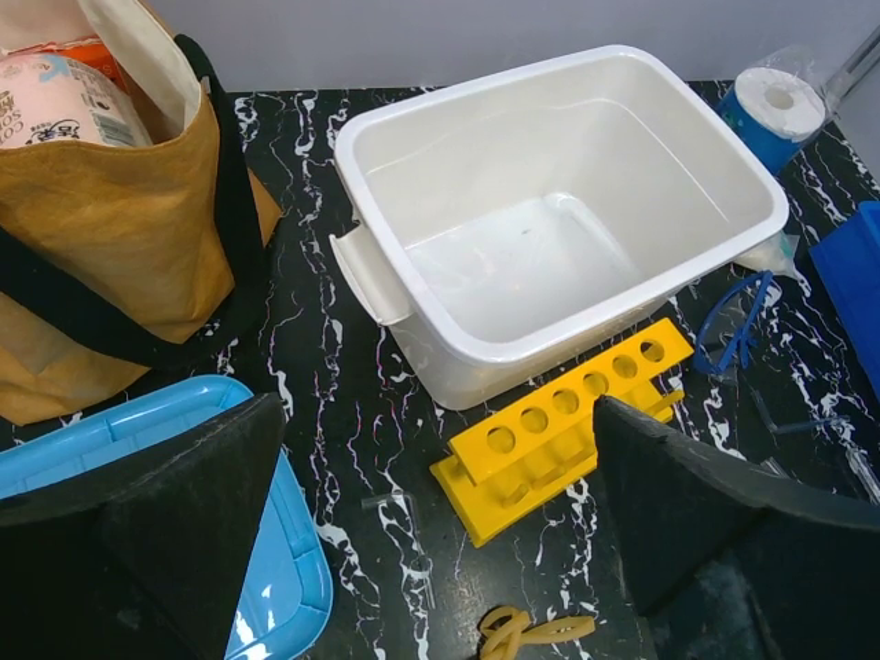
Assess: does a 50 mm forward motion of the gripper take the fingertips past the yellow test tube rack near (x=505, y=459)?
nope

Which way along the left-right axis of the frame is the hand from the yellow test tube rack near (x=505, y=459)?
left

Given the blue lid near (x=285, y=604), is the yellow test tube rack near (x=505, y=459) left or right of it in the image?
right

